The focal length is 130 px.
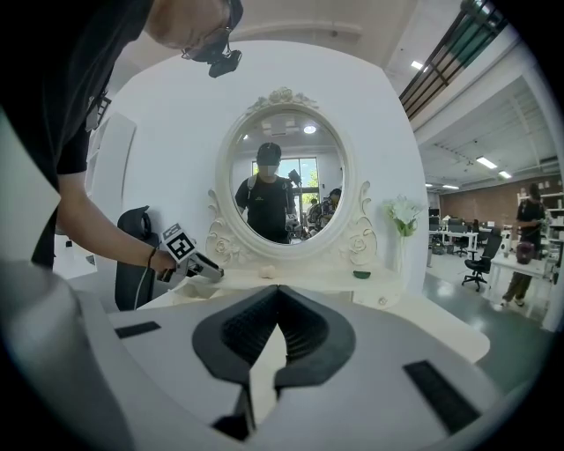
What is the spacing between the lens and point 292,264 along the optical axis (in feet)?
1.516

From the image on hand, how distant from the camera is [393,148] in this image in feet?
1.400

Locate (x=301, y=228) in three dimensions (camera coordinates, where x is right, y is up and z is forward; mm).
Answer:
(82, -22, 497)

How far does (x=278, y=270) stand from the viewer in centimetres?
46.0

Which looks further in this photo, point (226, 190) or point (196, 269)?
point (226, 190)

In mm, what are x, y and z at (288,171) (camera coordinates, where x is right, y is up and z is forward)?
(33, 200, 497)

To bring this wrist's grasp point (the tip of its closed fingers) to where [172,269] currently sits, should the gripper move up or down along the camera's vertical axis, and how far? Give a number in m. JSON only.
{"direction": "down", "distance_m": 0.069}

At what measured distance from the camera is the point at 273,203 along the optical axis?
50.0cm

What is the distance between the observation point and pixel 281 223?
500 millimetres

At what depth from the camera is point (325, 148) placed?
0.478 meters

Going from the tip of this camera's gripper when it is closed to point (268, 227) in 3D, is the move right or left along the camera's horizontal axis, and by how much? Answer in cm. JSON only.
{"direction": "left", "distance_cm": 3.7}

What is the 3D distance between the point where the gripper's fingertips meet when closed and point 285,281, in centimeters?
31.5

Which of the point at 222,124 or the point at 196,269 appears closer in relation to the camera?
the point at 196,269

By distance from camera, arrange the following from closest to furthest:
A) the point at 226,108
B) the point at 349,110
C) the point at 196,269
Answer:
the point at 196,269
the point at 349,110
the point at 226,108

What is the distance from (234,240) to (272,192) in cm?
23.2

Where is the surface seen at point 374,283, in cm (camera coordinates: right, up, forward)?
(27.9, -18.0, 32.6)

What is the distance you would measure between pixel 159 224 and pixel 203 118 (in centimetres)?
59.6

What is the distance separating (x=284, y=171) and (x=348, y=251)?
38.5 centimetres

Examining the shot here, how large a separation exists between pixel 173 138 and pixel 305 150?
71.8 cm

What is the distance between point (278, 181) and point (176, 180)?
1.659 feet

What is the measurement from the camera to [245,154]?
1.653 feet

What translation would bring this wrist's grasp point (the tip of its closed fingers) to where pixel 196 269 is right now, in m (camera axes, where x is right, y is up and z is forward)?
(-0.224, -0.077, 0.213)

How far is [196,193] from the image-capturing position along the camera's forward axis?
0.527 m

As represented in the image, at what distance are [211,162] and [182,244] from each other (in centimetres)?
39.7

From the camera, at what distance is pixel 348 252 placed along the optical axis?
439 mm

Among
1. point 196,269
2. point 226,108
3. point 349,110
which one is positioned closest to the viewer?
point 196,269

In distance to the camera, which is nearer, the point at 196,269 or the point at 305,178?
the point at 196,269
